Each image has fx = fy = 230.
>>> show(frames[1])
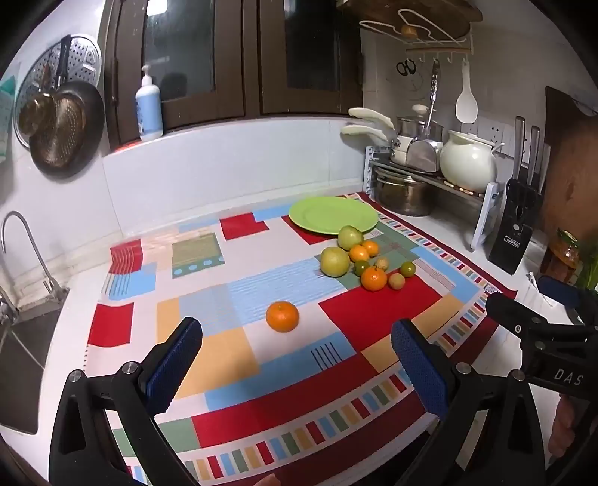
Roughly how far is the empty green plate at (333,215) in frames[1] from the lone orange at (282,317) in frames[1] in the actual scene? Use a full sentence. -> distance from the empty green plate at (333,215) in frames[1] to the lone orange at (282,317) in frames[1] is roughly 365 mm
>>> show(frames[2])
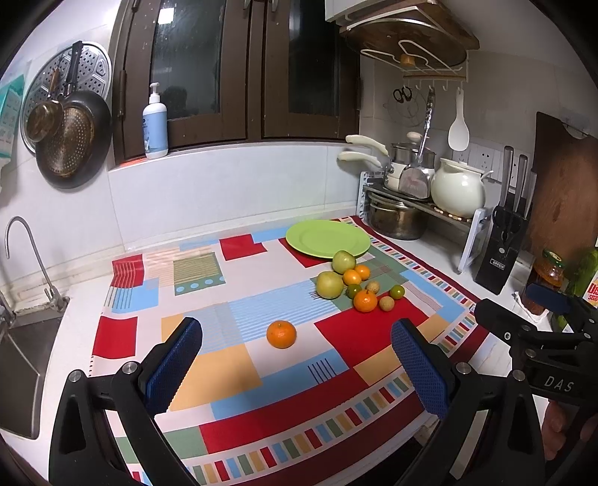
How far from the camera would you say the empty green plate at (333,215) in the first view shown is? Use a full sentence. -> Along the camera's viewing axis, the empty green plate at (333,215) in the first view shown is 578 mm out.
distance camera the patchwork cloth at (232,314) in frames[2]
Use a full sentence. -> The distance between the lens and the patchwork cloth at (232,314) in frames[2] is 368 mm.
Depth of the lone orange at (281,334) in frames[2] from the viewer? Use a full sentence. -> Along the camera's viewing axis, the lone orange at (281,334) in frames[2] is 300 mm out.
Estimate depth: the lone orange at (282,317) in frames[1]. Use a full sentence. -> The lone orange at (282,317) in frames[1] is at a depth of 278 mm.
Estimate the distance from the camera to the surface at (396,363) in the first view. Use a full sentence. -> Measured from the camera, the surface at (396,363) in the first view is 238 mm away.
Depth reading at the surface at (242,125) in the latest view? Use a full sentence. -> The estimated depth of the surface at (242,125) in the latest view from the camera is 540 mm.
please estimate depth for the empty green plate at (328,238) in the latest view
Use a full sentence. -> The camera sees the empty green plate at (328,238) in the latest view at a depth of 619 mm.
